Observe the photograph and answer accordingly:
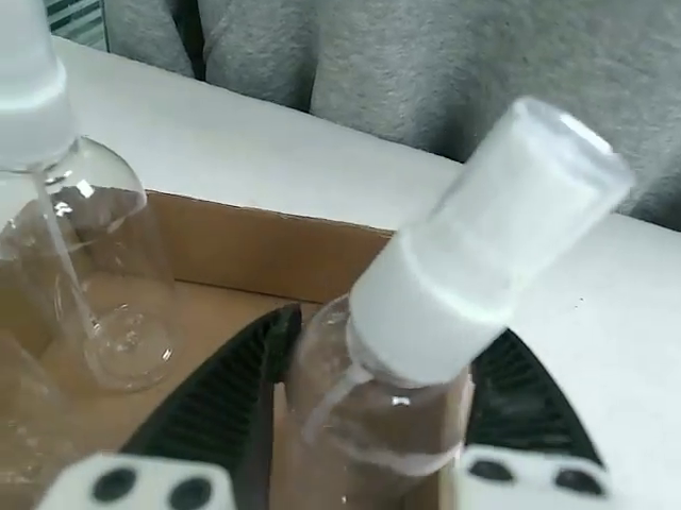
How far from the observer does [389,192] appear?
336mm

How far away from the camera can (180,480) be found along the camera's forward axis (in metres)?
0.07

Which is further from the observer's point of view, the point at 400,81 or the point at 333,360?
the point at 400,81

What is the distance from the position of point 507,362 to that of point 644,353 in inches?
8.62

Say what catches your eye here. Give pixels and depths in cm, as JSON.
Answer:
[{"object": "tilted bottle", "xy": [372, 425], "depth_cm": 10.7}]

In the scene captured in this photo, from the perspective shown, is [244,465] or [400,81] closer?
[244,465]

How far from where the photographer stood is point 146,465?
75mm

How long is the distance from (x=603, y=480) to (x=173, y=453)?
0.07 meters

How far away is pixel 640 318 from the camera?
0.29 metres

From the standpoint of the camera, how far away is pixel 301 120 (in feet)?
1.24

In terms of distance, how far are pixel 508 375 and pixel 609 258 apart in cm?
25.9

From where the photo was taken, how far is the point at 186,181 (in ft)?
1.05

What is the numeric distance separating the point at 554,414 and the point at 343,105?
31.3 cm

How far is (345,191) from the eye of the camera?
332mm

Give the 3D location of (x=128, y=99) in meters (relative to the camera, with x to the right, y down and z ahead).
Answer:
(-0.167, -0.118, 0.363)

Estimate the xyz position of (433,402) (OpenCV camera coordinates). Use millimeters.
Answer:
(18, 32, 104)

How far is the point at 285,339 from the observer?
0.12 m
